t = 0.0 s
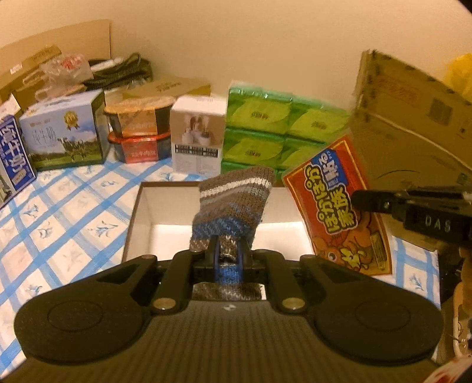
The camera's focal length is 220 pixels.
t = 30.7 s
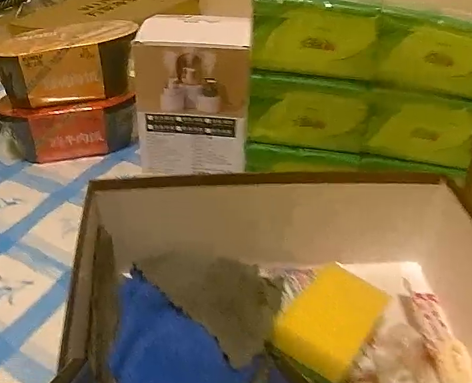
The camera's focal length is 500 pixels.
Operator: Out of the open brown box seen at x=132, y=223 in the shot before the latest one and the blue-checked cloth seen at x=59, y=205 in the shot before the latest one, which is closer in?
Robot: The open brown box
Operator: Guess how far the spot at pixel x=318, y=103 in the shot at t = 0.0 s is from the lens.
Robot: 414 millimetres
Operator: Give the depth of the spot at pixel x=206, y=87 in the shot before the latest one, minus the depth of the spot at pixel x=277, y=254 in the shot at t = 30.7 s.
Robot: 553 millimetres
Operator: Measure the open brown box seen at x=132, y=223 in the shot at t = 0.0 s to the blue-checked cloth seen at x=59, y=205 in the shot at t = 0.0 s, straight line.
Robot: 324 millimetres
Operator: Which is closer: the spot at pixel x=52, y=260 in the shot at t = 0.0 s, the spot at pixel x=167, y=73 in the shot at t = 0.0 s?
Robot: The spot at pixel x=52, y=260 in the shot at t = 0.0 s
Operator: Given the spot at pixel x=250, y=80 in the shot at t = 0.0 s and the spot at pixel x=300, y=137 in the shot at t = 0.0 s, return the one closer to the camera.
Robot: The spot at pixel x=300, y=137 in the shot at t = 0.0 s
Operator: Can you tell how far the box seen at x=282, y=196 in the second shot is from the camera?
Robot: 452 millimetres
